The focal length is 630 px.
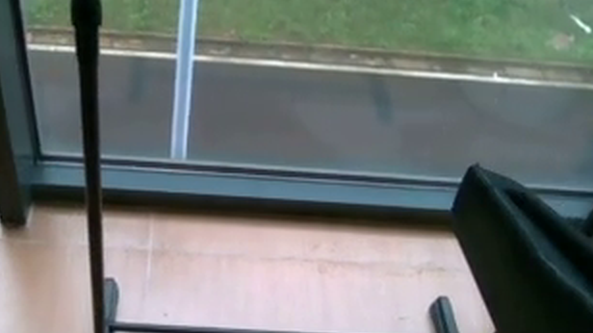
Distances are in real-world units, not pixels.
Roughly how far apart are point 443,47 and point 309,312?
24.88 inches

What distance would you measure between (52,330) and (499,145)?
114.1cm

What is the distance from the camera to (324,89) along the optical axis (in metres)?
1.452

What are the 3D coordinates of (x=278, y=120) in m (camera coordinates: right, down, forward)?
(-0.051, -0.107, 1.509)

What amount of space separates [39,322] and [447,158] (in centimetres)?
105.9

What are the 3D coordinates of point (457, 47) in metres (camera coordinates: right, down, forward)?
(0.322, -0.245, 1.407)

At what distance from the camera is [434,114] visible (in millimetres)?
1541

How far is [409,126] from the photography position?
1566 mm

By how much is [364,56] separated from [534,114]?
44.8 cm

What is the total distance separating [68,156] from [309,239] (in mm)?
636

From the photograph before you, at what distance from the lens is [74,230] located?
4.704 feet

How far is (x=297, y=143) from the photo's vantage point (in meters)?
1.577

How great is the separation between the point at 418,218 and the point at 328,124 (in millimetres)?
342

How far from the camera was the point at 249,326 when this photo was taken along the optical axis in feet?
4.419

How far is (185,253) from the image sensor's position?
4.752ft

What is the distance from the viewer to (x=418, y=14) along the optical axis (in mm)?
1336

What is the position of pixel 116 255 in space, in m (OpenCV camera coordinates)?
(-0.420, 0.205, 1.407)

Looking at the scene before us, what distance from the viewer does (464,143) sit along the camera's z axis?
1.624 metres
